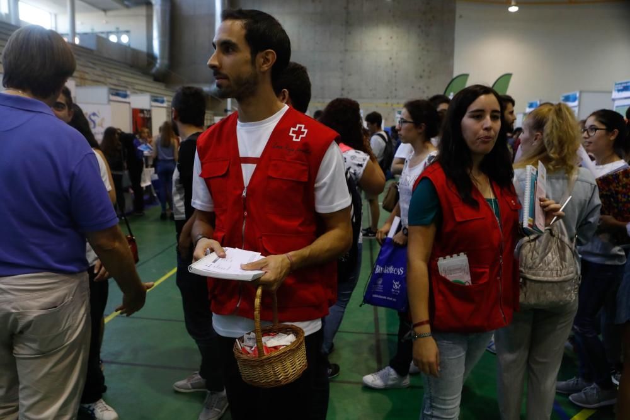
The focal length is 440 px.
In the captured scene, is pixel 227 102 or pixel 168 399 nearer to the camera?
pixel 168 399

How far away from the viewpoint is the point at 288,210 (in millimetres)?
1424

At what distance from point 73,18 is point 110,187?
57.0 feet

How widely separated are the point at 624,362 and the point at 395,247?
3.95 ft

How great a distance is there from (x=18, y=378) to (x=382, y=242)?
83.8 inches

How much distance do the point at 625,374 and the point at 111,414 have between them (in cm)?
268

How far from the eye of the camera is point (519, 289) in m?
1.84

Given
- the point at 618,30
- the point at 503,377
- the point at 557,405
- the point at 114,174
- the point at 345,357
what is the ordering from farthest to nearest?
the point at 618,30
the point at 114,174
the point at 345,357
the point at 557,405
the point at 503,377

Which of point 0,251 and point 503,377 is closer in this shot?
point 0,251

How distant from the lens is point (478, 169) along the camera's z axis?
1816mm

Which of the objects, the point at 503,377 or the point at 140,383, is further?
the point at 140,383

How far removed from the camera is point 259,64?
1414mm

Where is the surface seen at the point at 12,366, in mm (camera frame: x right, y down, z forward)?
(-1012, 526, 1490)

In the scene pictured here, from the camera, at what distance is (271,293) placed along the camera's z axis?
53.6 inches

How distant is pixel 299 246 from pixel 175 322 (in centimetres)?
288

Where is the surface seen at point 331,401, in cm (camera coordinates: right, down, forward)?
(10, 120, 279)

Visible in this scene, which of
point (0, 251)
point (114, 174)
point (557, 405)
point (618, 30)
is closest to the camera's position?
point (0, 251)

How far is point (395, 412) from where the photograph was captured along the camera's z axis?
2682 millimetres

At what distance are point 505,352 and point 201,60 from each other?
20.2m

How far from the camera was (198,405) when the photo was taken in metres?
2.72

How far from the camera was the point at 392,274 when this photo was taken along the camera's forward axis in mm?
2441

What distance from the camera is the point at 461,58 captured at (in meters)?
18.2

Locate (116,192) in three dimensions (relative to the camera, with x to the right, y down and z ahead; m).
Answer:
(-3.19, -0.27, 7.15)
